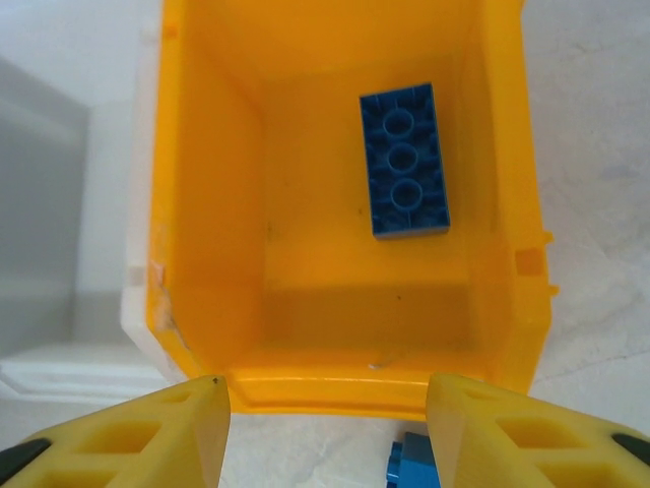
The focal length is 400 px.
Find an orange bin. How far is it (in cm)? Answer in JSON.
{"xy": [194, 204], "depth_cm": 14.4}
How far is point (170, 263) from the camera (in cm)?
13.0
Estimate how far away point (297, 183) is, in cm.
20.5
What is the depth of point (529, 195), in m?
0.108
